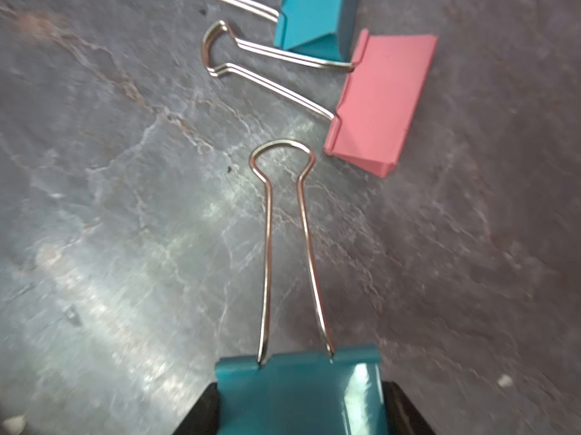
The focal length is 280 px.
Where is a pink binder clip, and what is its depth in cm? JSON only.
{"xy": [389, 66], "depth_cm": 11.7}
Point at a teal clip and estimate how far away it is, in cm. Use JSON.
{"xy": [302, 406], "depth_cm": 8.2}
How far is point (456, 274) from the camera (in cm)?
14.4
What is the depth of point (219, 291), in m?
0.137
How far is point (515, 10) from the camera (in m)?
0.138
